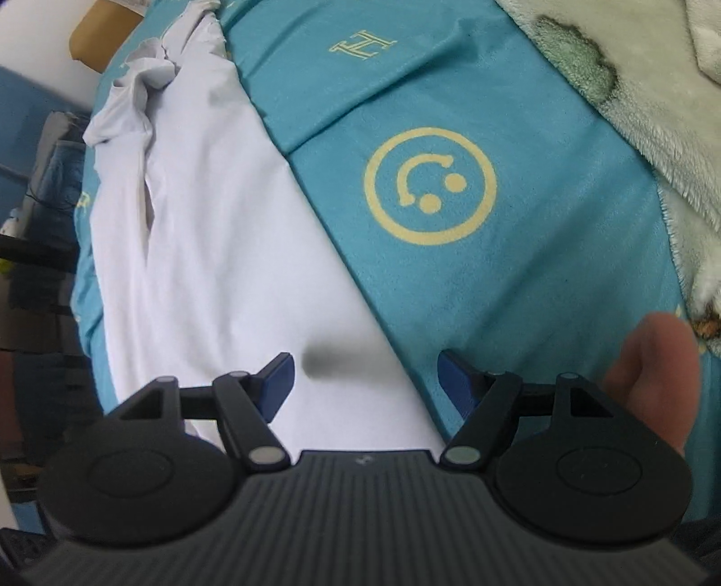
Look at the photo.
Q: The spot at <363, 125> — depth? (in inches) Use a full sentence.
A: The spot at <363, 125> sits 7.9 in from the camera.
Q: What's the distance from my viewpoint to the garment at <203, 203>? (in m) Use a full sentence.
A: From the viewpoint of this photo, the garment at <203, 203> is 0.209 m away.
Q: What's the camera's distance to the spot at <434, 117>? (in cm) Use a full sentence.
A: The spot at <434, 117> appears at a camera distance of 18.9 cm.
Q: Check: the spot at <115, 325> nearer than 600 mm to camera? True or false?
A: true
